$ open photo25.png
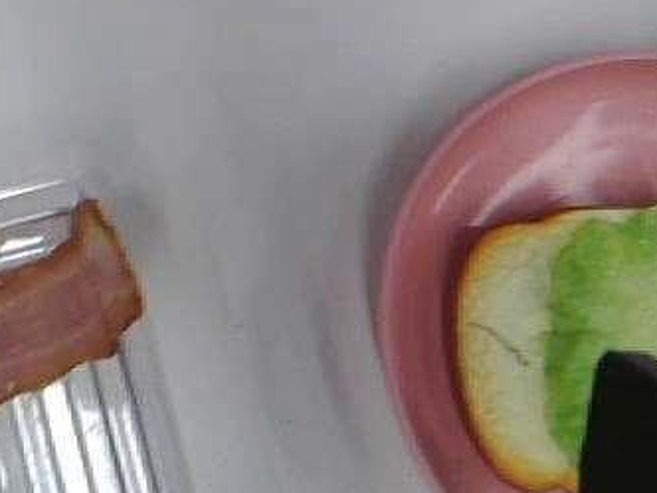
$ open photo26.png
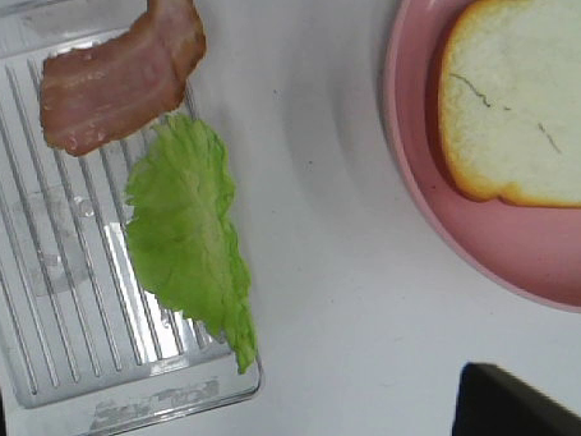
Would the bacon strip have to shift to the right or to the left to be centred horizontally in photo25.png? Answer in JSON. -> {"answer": "right"}
